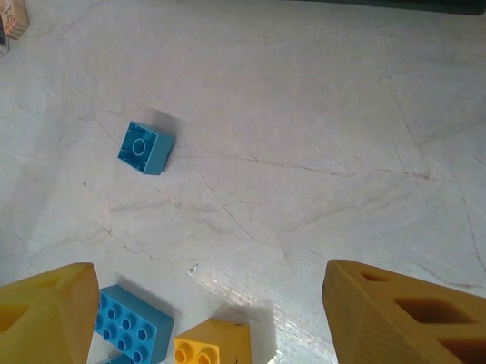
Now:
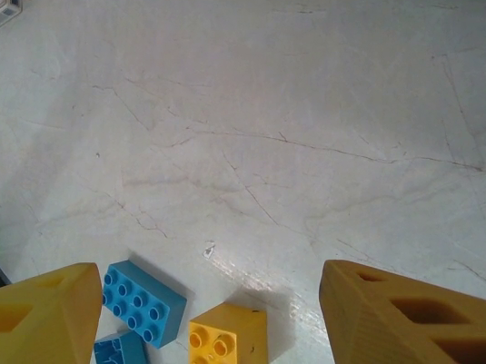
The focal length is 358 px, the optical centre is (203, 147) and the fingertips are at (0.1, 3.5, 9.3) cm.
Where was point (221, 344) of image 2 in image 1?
[205, 357]
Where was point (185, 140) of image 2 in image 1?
[166, 165]
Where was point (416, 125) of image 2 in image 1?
[370, 141]
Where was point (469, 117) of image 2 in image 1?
[413, 131]
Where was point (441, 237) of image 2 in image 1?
[399, 241]
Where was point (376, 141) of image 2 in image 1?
[336, 156]
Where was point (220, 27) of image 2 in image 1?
[192, 59]
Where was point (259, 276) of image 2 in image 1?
[240, 291]
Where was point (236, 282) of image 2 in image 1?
[219, 298]
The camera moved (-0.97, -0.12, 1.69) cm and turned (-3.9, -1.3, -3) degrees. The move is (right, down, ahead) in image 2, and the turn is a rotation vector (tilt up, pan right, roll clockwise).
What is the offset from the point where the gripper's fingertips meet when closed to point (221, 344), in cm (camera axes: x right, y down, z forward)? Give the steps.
Same point in image 1: (205, 357)
Lens distortion: small
Corrected for the turn = (205, 357) rotated by (3.9, 1.3, 3) degrees = (203, 326)
Shift in x = 203 − 221 = -18 px
Pixels from centre = 203 − 203 = 0 px
Depth = (focal length × move right − pixels from centre × move ahead) / shift = (358 × (-0.97) − 0 × 1.69) / (-18) = (-347.26 − 0) / (-18) = -347.26 / (-18) = 19.3 cm
Right of the camera = (x − centre x) × depth / focal length = (221 − 203) × 19.3 / 358 = 1.0 cm
Down from the camera = (y − centre y) × depth / focal length = (344 − 147) × 19.3 / 358 = 10.6 cm
From the fingertips = (right, down, depth) − fingertips = (1.0, 10.6, 19.3) − (0.1, 3.5, 9.3) = (0.9, 7.1, 10.0) cm
Is that point where the fingertips would close? no
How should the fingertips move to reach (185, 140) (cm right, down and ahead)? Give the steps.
Same point in image 1: (166, 165)
Lens distortion: small
Corrected for the turn = (166, 165) rotated by (3.9, 1.3, 3) degrees = (174, 139)
Shift in x = 174 − 185 = -11 px
Pixels from centre = 174 − 203 = -29 px
Depth = (focal length × move right − pixels from centre × move ahead) / shift = (358 × (-0.97) − (-29) × 1.69) / (-11) = (-347.26 − (-49.01)) / (-11) = -298.25 / (-11) = 27.1 cm
Right of the camera = (x − centre x) × depth / focal length = (185 − 203) × 27.1 / 358 = -1.4 cm
Down from the camera = (y − centre y) × depth / focal length = (140 − 147) × 27.1 / 358 = -0.5 cm
From the fingertips = (right, down, depth) − fingertips = (-1.4, -0.5, 27.1) − (0.1, 3.5, 9.3) = (-1.5, -4.0, 17.8) cm
Is that point where the fingertips would close? no
